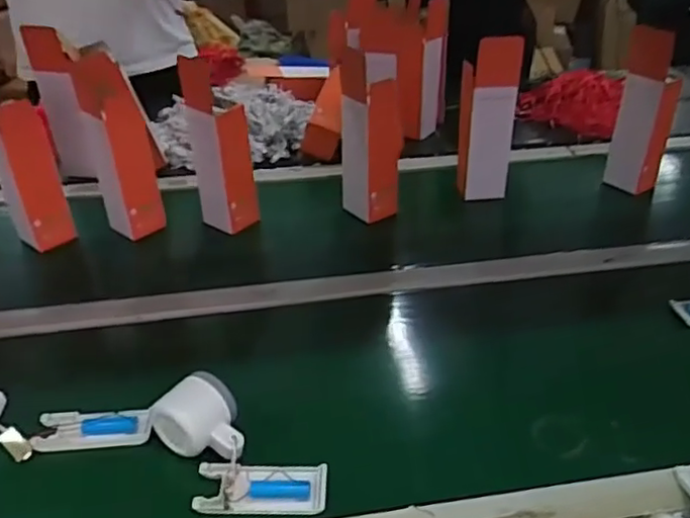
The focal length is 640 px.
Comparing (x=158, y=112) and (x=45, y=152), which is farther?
(x=158, y=112)

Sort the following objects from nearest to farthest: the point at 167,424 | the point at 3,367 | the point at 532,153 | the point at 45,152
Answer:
the point at 167,424
the point at 45,152
the point at 3,367
the point at 532,153

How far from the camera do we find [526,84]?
56.11 inches

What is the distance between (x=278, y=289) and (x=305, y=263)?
1.087 ft

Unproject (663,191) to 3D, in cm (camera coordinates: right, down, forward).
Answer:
(67.3, -14.2, 134.7)

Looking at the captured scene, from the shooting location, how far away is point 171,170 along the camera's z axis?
1.106 metres

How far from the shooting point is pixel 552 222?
111.3 cm

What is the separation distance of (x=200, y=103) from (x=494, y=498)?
581 millimetres

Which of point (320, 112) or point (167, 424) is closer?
point (167, 424)

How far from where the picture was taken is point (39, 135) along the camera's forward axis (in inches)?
32.66

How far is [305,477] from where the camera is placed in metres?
0.529

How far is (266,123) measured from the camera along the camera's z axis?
1.144 metres

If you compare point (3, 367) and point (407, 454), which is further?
point (407, 454)

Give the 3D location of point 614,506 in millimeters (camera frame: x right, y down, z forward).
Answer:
(213, 195, 503)

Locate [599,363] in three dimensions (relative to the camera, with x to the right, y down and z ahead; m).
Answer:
(0.462, 0.190, 1.159)

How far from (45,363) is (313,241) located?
1.541 feet

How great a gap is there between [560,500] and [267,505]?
236mm

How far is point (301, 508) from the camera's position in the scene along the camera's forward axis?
52.0 cm

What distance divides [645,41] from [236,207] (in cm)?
63.2

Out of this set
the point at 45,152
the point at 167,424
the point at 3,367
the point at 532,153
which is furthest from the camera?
the point at 532,153

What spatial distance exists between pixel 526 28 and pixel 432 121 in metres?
0.392

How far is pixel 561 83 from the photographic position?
1233mm

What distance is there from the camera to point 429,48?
43.88 inches
